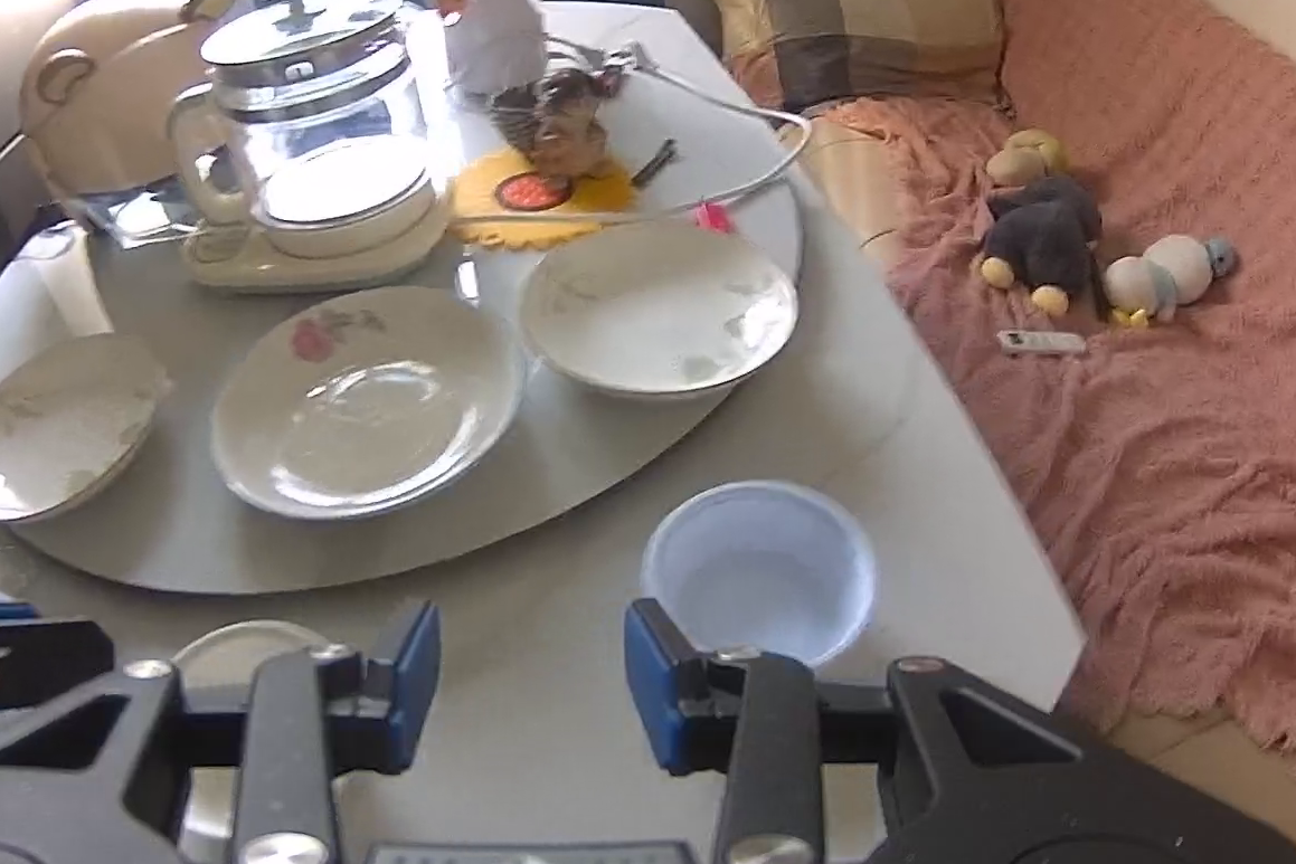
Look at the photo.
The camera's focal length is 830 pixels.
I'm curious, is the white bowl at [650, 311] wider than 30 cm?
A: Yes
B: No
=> B
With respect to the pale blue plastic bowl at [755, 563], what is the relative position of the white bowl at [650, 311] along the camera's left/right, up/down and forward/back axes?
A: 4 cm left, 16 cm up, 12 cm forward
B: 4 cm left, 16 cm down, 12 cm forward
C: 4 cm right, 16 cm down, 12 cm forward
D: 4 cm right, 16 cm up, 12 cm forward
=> A
